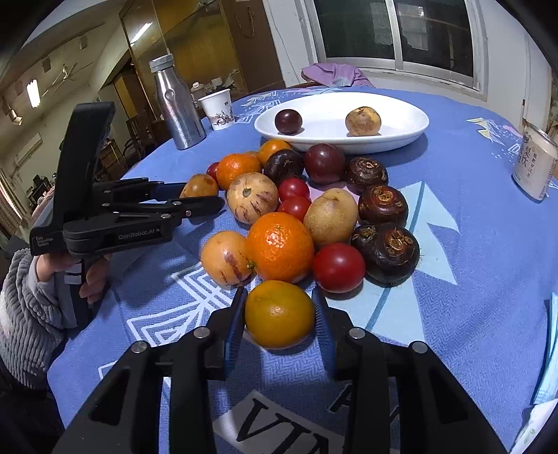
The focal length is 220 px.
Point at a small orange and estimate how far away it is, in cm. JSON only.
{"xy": [279, 244], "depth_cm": 11.8}
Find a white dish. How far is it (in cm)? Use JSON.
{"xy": [324, 112], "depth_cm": 33.5}
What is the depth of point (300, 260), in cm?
11.9
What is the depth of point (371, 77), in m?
0.97
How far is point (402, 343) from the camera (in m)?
0.10
